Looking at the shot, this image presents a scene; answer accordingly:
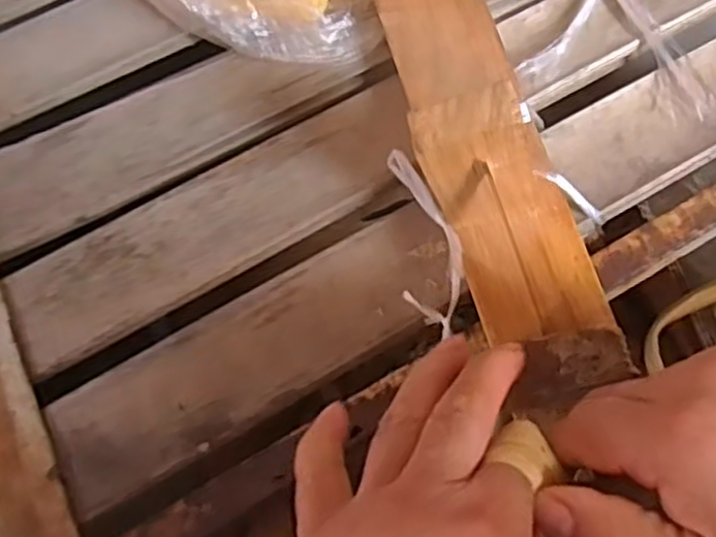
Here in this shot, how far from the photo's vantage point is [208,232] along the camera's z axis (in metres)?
0.420

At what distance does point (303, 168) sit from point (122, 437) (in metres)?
0.152

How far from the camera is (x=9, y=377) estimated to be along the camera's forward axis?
0.425 m

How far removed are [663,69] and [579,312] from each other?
0.152 meters

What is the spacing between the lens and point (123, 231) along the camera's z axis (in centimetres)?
43.3

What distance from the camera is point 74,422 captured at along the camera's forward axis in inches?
16.23

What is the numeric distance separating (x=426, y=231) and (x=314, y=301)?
0.217ft

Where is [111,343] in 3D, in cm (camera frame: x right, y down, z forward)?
(-11.7, 3.3, 42.3)

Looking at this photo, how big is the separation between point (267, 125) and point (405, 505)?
260 millimetres

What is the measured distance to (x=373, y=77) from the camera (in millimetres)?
429

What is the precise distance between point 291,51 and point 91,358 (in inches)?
7.29

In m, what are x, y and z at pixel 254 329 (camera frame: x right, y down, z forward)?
(-0.047, 0.027, 0.404)

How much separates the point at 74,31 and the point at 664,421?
1.343ft

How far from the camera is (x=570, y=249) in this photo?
1.148 ft

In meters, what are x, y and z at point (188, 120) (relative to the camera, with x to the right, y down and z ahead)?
(-0.091, -0.086, 0.444)

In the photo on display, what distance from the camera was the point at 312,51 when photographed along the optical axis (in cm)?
42.2

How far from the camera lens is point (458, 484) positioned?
236mm

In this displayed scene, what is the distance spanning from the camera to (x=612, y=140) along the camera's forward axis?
38.5cm
